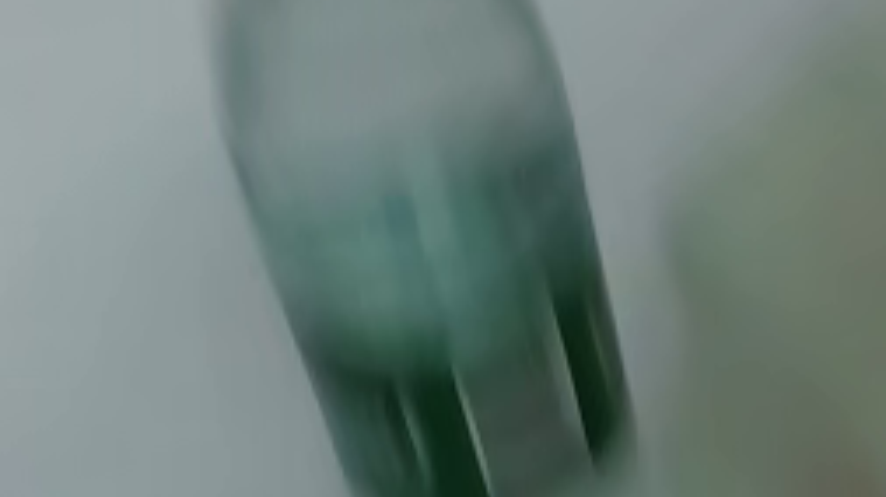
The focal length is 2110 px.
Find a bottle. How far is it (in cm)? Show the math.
Location: (428, 243)
Endpoints: (240, 173), (565, 101)
Size in pixels = sqrt((565 - 240)^2 + (173 - 101)^2) = 333 px
Physical size: about 5.7 cm
Depth = focal length * physical size / size in pixels = 2110 * 5.7 / 333 = 36.1 cm
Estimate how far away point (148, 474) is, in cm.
49.2
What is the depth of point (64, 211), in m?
0.57
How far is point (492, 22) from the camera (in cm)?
34.7
